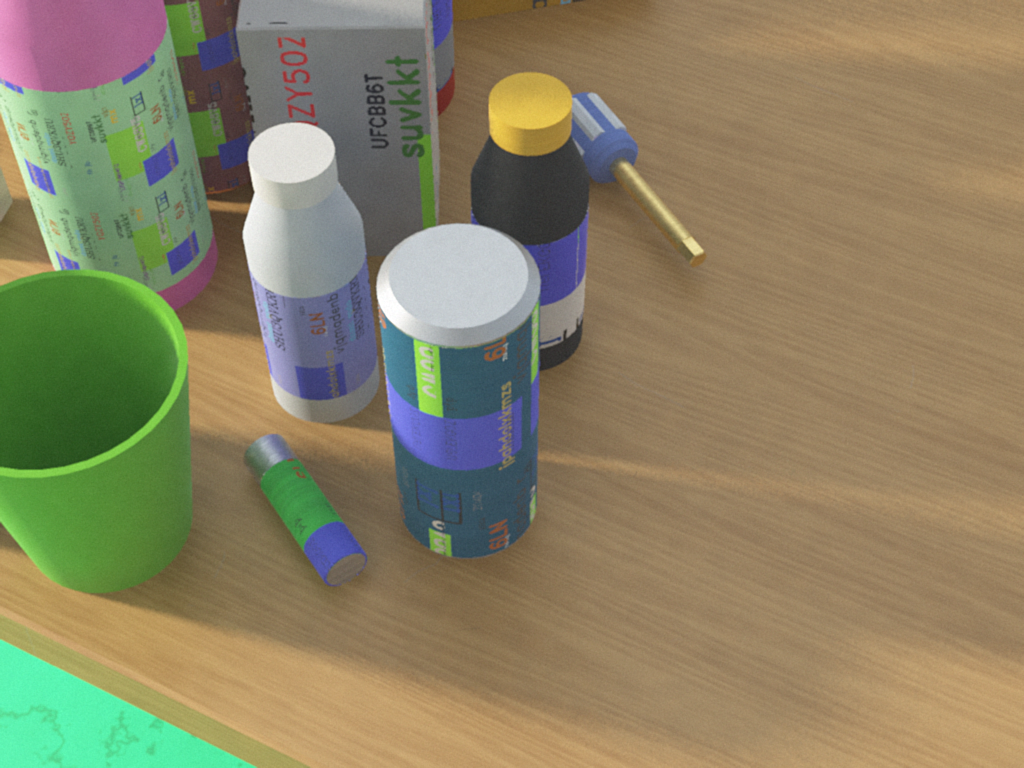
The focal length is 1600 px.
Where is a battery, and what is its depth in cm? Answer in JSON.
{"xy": [305, 510], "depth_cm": 59.6}
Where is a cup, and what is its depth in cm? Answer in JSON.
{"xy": [79, 408], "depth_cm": 60.9}
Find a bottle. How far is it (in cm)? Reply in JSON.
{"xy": [310, 277], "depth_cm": 57.5}
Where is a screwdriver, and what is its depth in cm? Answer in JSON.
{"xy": [617, 164], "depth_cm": 71.0}
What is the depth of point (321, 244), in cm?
57.0
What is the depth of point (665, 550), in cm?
60.6
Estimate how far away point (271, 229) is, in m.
0.566
